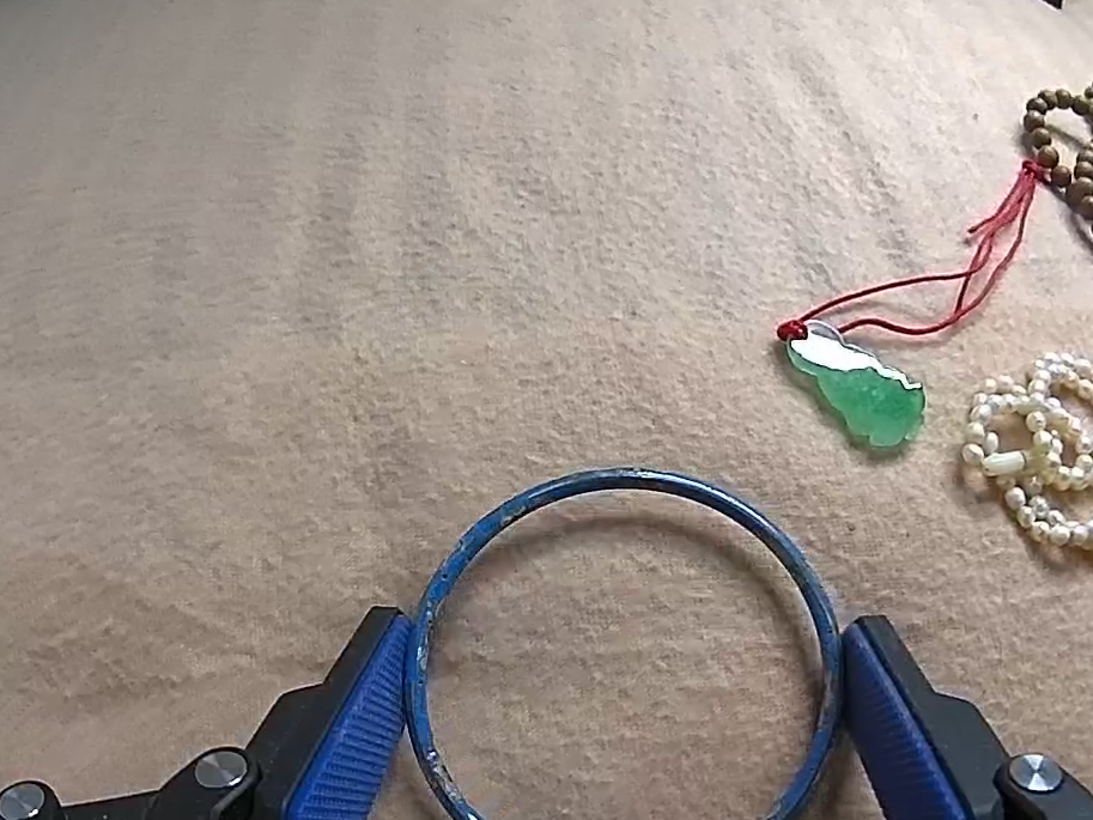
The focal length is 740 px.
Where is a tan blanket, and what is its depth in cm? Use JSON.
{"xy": [196, 259], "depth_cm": 14.7}
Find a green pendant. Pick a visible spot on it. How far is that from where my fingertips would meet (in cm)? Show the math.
Where the fingertips would meet: at (619, 625), depth ~ 13.1 cm
Green pendant: at (881, 405), depth ~ 13.8 cm
Ahead = object depth - fingertip depth = 13.8 - 13.1 = 0.7 cm
Right of the fingertips ~ 5.1 cm
Down from the fingertips ~ -4.0 cm
Total distance = sqrt(ahead**2 + right**2 + down**2) = sqrt(0.7**2 + 5.1**2 + (-4.0)**2) = 6.5 cm
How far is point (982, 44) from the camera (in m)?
0.204
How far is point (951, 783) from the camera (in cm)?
7.2
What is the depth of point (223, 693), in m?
0.109
